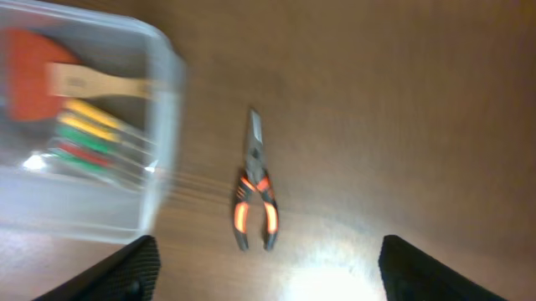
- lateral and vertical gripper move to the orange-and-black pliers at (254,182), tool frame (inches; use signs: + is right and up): -0.6, -4.0
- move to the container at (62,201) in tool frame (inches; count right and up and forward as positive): -9.9, -4.9, 7.9
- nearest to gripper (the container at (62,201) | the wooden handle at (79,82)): wooden handle
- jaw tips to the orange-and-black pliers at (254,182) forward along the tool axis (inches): 8.2
